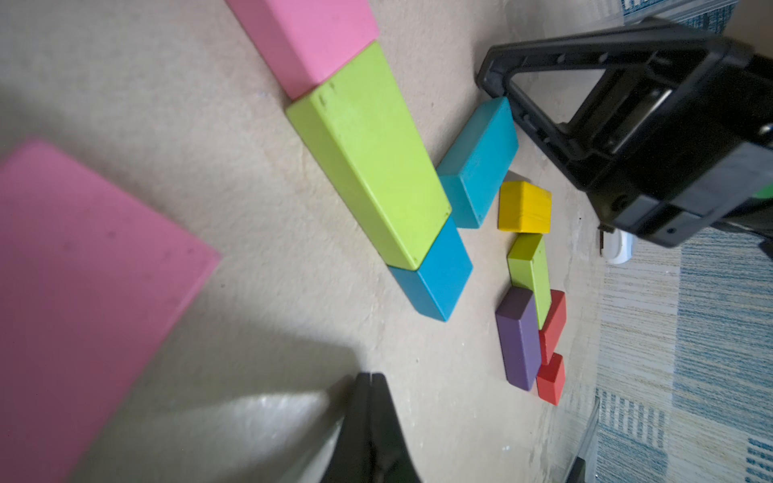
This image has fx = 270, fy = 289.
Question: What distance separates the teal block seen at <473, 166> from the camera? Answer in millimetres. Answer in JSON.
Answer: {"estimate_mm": 113}

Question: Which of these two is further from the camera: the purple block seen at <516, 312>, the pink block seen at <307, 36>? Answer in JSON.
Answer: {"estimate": "purple block"}

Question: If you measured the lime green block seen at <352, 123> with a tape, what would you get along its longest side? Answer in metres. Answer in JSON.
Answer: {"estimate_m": 0.06}

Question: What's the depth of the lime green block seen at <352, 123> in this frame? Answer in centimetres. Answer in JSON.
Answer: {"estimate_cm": 7}

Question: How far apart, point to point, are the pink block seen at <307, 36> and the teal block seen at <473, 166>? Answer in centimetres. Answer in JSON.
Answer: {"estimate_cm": 8}

